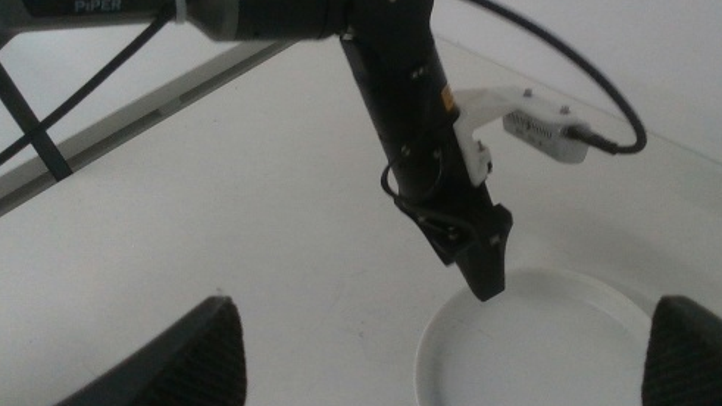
<question>fingers -> the bowl near (558,362): lateral, vertical, depth?
A. 11 cm left / 23 cm down / 32 cm forward B. 11 cm right / 23 cm up / 32 cm forward C. 11 cm right / 23 cm down / 32 cm forward D. 11 cm left / 23 cm up / 32 cm forward</question>
<answer>C</answer>
